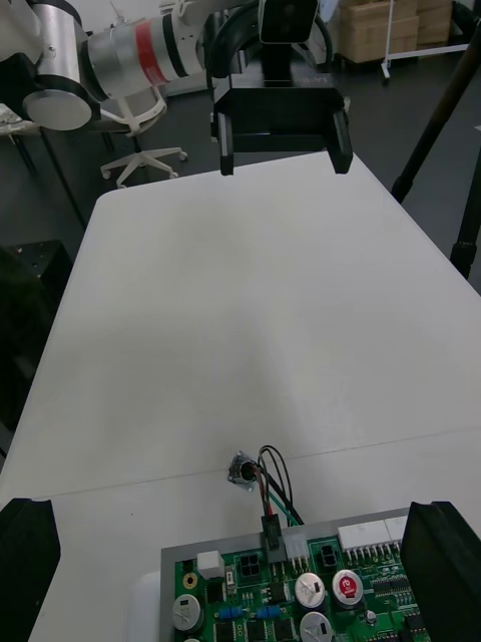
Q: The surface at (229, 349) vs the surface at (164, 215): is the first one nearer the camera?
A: Yes.
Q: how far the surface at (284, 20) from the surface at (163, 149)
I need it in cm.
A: 312.8
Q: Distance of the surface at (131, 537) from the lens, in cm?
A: 42.8
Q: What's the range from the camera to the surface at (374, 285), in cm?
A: 66.6
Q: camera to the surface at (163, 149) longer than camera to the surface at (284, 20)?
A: Yes.
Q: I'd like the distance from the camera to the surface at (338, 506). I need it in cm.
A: 41.7
